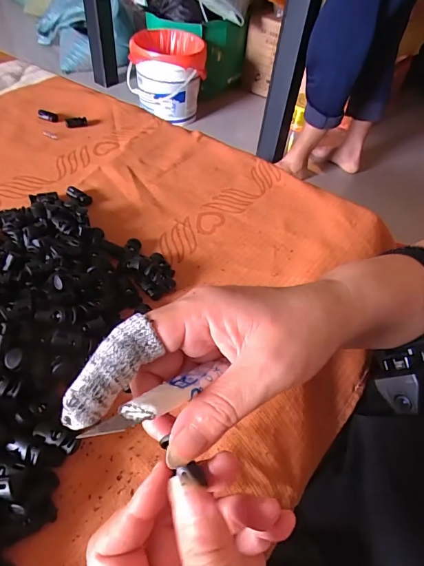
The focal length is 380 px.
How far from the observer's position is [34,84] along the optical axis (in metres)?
0.544

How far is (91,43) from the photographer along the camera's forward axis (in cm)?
152.9

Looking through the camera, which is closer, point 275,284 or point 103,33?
point 275,284

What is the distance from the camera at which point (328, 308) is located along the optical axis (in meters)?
0.194

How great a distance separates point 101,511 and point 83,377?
0.104 metres

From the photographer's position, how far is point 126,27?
1.564 meters

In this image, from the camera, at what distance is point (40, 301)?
271 millimetres

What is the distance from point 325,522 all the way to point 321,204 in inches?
12.14

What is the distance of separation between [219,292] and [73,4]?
1.848 meters

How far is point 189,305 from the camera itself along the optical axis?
0.181 metres

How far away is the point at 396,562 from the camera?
0.794ft

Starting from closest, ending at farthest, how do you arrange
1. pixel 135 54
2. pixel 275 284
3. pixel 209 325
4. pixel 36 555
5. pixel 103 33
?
pixel 209 325 < pixel 36 555 < pixel 275 284 < pixel 135 54 < pixel 103 33

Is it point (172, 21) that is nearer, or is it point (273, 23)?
point (172, 21)

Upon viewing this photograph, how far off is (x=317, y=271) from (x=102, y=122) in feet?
1.138

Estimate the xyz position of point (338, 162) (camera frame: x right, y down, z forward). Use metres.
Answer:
(0.474, -0.451, 1.425)

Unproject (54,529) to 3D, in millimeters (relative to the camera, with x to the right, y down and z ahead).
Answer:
(-87, 136, 211)

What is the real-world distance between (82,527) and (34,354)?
108mm

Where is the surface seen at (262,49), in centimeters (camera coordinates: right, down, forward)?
(21.5, -99.2, 162.6)

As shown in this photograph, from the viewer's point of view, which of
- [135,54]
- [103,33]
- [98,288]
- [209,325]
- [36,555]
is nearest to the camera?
[209,325]

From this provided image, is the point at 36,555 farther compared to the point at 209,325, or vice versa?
the point at 36,555

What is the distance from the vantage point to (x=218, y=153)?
0.478 m

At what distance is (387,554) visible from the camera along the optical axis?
24.9cm

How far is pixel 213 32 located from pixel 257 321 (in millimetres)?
1580
